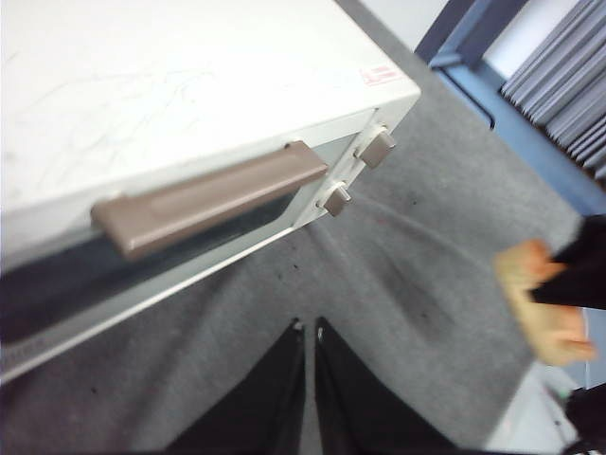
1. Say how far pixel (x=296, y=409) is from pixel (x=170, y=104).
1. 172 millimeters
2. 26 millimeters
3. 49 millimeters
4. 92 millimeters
1.
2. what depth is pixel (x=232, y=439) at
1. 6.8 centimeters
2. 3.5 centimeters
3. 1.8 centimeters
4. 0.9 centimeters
1.
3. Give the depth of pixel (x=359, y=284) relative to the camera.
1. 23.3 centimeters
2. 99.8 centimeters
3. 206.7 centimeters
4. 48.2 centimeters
4.
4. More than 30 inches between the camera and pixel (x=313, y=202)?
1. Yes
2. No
2.
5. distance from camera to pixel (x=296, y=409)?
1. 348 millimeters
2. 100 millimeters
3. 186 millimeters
2.
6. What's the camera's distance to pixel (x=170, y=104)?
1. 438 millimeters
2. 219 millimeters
2.
